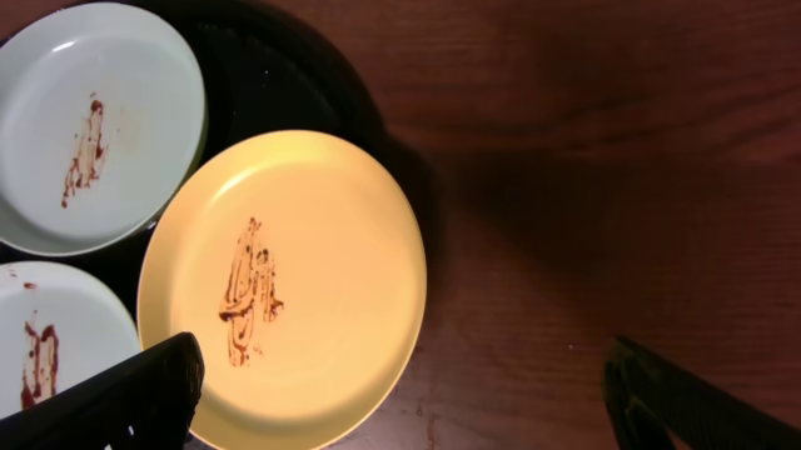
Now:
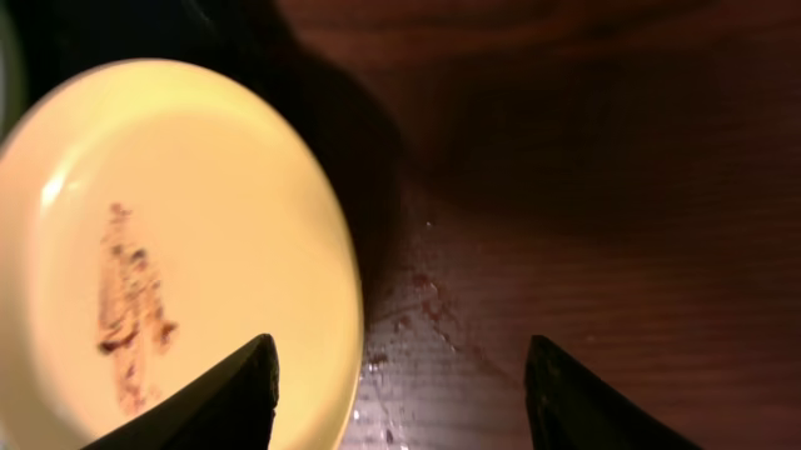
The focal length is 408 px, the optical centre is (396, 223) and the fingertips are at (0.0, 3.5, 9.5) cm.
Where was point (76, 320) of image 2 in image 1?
[209, 297]
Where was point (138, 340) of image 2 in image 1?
[252, 311]
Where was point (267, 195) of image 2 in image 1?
[360, 223]
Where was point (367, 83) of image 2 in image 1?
[428, 161]
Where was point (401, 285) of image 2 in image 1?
[440, 296]
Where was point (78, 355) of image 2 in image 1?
[204, 323]
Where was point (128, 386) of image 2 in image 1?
[238, 345]
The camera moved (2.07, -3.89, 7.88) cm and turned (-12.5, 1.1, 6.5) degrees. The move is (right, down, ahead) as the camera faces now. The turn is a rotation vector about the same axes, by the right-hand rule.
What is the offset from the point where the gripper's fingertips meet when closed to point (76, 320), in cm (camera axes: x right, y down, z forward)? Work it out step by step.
Match in image 1: (209, 297)
Lens distortion: small
Corrected for the turn = (209, 297) rotated by (12.5, -1.1, -6.5) degrees = (208, 228)
Parallax in x = 208 - 76 = 132 px
Pixels from centre = 208 - 396 = -188 px
Depth = (focal length * move right - pixels from centre * move ahead) / parallax = (408 * 2.07 - (-188) * 7.88) / 132 = (844.56 - (-1481.44)) / 132 = 2326 / 132 = 17.6 cm
Right of the camera ~ -14.0 cm
Down from the camera ~ 4.3 cm
From the fingertips = (right, down, depth) - fingertips = (-14.0, 4.3, 17.6) - (0.0, 3.5, 9.5) = (-14.0, 0.8, 8.1) cm
If I closed now, would that point be between the fingertips? no
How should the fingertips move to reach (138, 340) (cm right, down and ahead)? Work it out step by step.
Match in image 1: (252, 311)
Lens distortion: small
Corrected for the turn = (252, 311) rotated by (12.5, -1.1, -6.5) degrees = (253, 237)
Parallax in x = 253 - 138 = 115 px
Pixels from centre = 253 - 396 = -143 px
Depth = (focal length * move right - pixels from centre * move ahead) / parallax = (408 * 2.07 - (-143) * 7.88) / 115 = (844.56 - (-1126.84)) / 115 = 1971.4 / 115 = 17.1 cm
Right of the camera = (x - centre x) * depth / focal length = (138 - 396) * 17.1 / 408 = -10.8 cm
Down from the camera = (y - centre y) * depth / focal length = (340 - 223) * 17.1 / 408 = 4.9 cm
From the fingertips = (right, down, depth) - fingertips = (-10.8, 4.9, 17.1) - (0.0, 3.5, 9.5) = (-10.8, 1.4, 7.6) cm
If I closed now, would that point be between the fingertips? no
